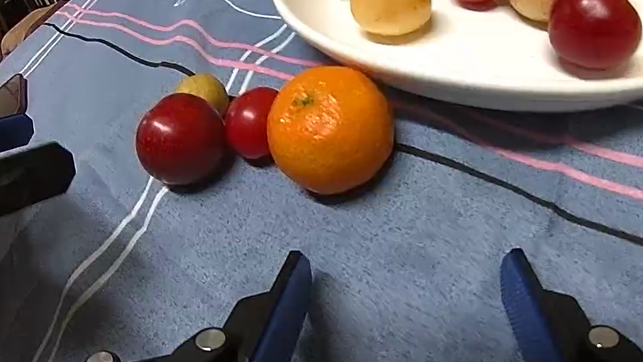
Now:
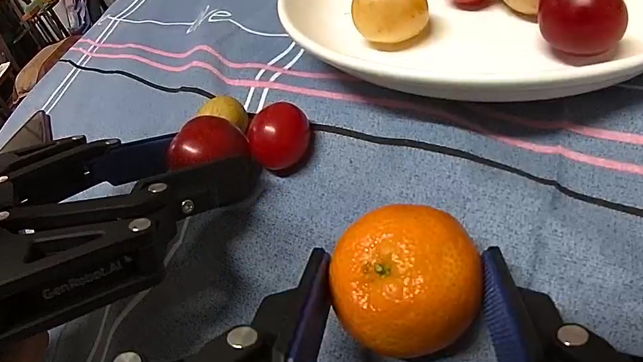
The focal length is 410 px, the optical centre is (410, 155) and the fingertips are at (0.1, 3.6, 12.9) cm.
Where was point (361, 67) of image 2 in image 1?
[355, 57]
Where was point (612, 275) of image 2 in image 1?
[606, 311]
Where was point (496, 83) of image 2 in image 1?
[500, 89]
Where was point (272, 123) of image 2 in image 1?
[252, 108]
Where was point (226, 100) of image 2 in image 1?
[206, 79]
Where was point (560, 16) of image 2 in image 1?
[574, 26]
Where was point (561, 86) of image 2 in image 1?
[569, 99]
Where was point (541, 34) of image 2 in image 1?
[550, 42]
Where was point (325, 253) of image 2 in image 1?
[301, 256]
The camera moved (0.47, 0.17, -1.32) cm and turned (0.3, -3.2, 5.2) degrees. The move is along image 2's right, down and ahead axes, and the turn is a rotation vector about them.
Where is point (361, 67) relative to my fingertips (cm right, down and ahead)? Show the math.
In image 1: (355, 57)
Lens distortion: too large to triangulate
Estimated depth ≈ 15.6 cm
Right of the camera = (x - centre x) × depth / focal length = (361 - 410) × 15.6 / 410 = -1.9 cm
Down from the camera = (y - centre y) × depth / focal length = (67 - 155) × 15.6 / 410 = -3.3 cm
From the fingertips = (right, down, depth) - fingertips = (-1.9, -3.3, 15.6) - (0.1, 3.6, 12.9) = (-2.0, -6.9, 2.7) cm
Would the fingertips close on that exact spot? no
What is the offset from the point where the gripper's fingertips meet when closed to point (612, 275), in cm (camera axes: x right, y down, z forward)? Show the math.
In image 1: (606, 311)
Lens distortion: too large to triangulate
Estimated depth ≈ 11.7 cm
Right of the camera ≈ 6.6 cm
Down from the camera ≈ 3.9 cm
From the fingertips = (right, down, depth) - fingertips = (6.6, 3.9, 11.7) - (0.1, 3.6, 12.9) = (6.5, 0.3, -1.2) cm
Would the fingertips close on that exact spot? no
